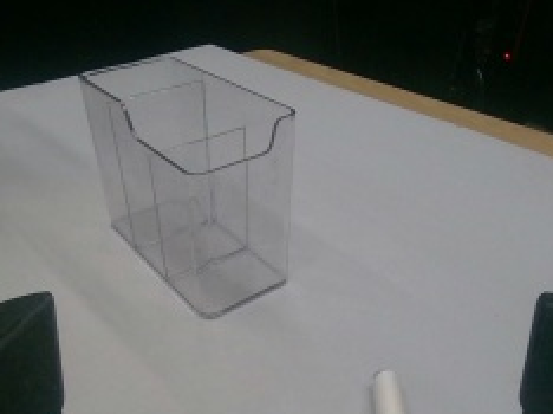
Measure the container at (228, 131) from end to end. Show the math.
Physical span ≈ 15.3 cm
Opposite edges: (179, 60), (231, 306)
Span in the image = sqrt((231 - 179)^2 + (306 - 60)^2) = 251 px
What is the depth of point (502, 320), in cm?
27.1
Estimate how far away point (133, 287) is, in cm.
30.4
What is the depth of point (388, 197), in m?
0.379
